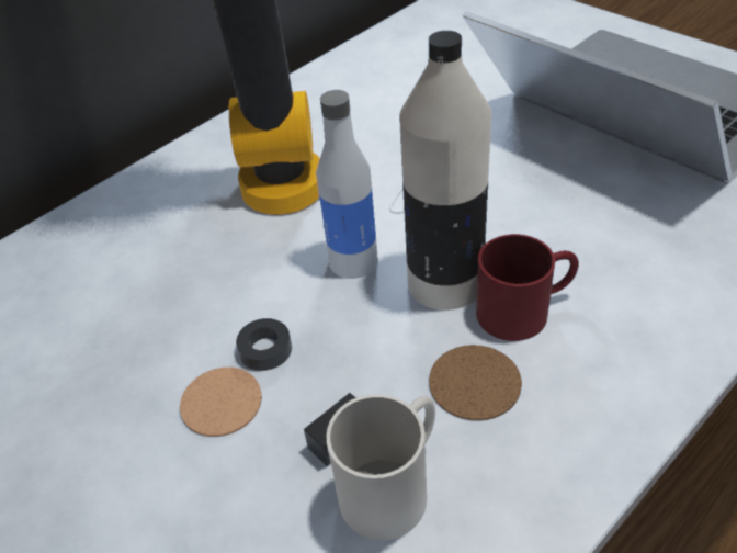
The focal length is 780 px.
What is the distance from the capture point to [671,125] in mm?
928

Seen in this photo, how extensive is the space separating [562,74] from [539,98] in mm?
143

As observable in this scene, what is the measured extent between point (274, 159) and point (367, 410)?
40.8cm

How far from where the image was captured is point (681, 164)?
102.8cm

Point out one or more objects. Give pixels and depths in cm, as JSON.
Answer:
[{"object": "bottle", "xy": [444, 177], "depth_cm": 74.6}, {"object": "mug", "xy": [377, 450], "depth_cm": 73.3}, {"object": "coaster", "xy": [220, 402], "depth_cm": 80.7}]

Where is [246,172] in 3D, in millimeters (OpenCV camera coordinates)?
(-163, -138, 1032)

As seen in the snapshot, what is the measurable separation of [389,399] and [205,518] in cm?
21.3

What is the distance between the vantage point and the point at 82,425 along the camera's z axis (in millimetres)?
804

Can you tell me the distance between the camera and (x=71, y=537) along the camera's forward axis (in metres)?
0.715

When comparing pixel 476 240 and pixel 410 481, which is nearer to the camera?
pixel 410 481

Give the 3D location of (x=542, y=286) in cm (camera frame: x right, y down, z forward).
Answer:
(17.6, 1.1, 79.3)

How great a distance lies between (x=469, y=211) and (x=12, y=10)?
628 mm

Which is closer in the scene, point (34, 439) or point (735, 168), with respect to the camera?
point (34, 439)

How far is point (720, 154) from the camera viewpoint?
92.4cm

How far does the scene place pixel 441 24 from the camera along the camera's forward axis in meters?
1.345

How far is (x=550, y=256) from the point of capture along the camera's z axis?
0.815 meters

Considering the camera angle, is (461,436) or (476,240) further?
(476,240)

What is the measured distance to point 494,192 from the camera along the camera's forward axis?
3.346 feet
